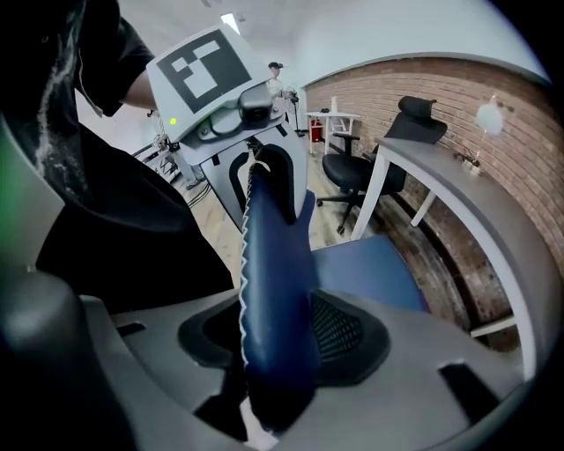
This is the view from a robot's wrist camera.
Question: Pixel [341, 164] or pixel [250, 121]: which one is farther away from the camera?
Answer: Pixel [341, 164].

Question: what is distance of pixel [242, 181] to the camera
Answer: 1866mm.

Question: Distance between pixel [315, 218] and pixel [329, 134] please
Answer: 1181mm.

